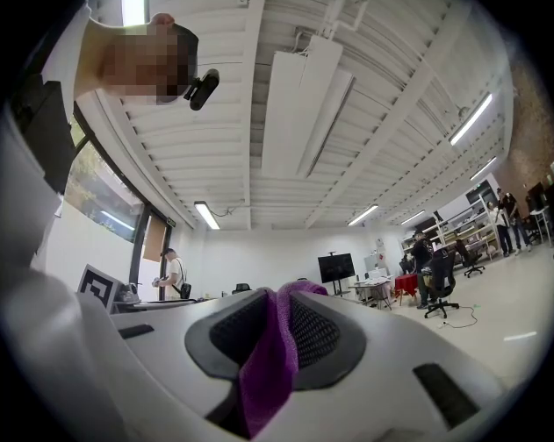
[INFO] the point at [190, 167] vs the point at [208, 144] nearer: the point at [208, 144]
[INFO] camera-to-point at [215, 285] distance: 327 cm
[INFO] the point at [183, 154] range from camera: 163 cm
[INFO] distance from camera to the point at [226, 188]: 251 cm
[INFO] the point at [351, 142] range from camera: 178 cm
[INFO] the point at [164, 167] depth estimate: 173 cm
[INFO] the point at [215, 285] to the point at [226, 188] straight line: 262 cm
